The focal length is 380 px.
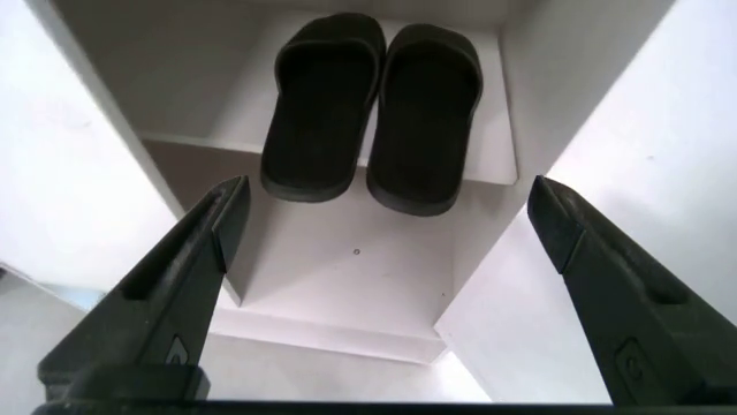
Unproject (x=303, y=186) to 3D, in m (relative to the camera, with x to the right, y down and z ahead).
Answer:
(-0.050, -0.016, 0.299)

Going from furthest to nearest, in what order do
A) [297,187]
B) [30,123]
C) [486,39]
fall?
[486,39] > [297,187] > [30,123]

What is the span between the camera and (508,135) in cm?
34.4

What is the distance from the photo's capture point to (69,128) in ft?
0.65

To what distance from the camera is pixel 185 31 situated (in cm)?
37.9

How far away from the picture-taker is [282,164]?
1.001ft

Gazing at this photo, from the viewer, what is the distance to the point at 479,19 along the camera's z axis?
40.8 centimetres

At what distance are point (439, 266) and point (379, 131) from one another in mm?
279

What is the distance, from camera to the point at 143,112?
329mm

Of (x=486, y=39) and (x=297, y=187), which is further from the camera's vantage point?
(x=486, y=39)

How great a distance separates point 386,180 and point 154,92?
0.23 meters

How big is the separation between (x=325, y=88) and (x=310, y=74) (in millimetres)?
20

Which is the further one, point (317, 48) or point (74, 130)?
point (317, 48)

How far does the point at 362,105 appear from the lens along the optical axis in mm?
327

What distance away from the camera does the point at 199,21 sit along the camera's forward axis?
1.280 ft

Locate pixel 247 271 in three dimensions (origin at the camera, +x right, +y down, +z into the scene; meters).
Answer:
(-0.166, 0.091, 0.522)

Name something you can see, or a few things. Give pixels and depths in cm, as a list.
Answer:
- black slippers [365, 108]: 32.8 cm

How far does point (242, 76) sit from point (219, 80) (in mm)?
22
